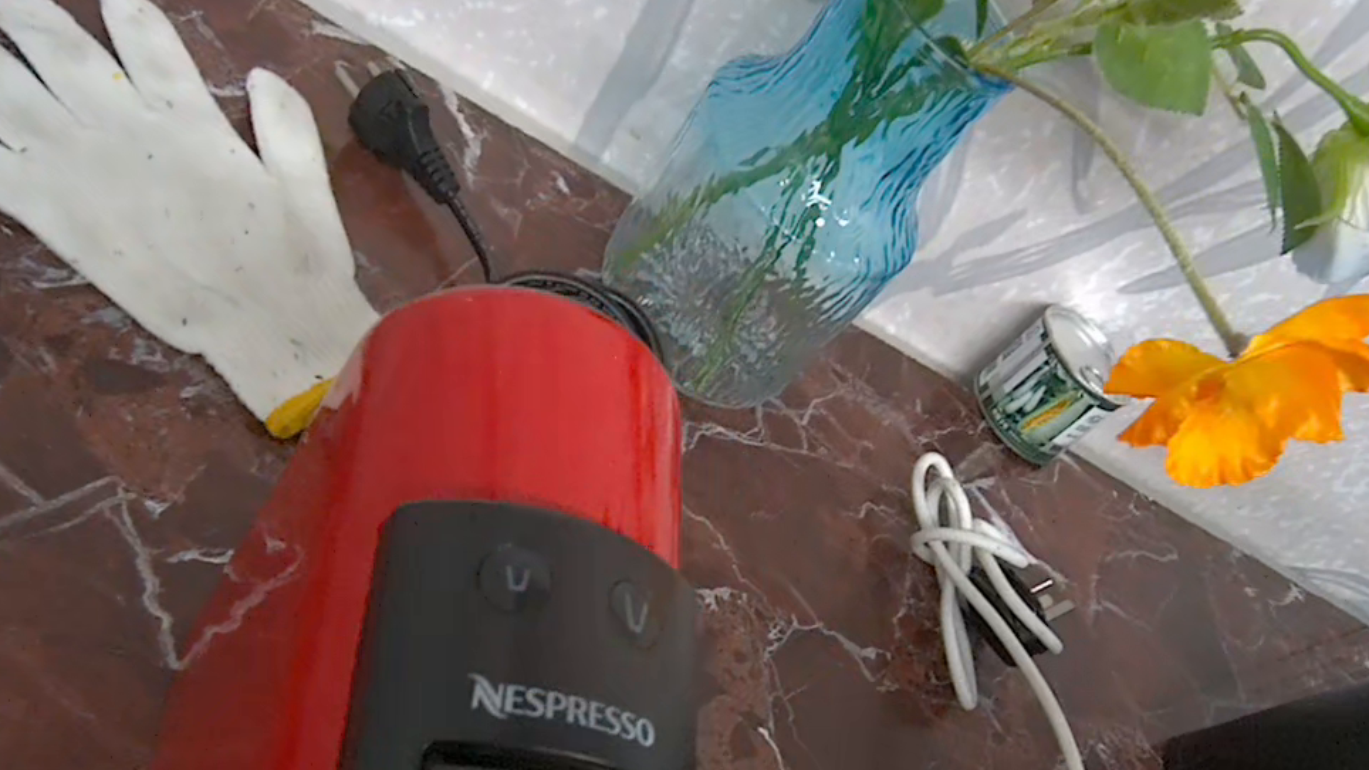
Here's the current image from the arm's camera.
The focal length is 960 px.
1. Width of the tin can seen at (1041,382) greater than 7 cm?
Yes.
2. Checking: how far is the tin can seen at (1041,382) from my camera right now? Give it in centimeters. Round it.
About 61 cm.
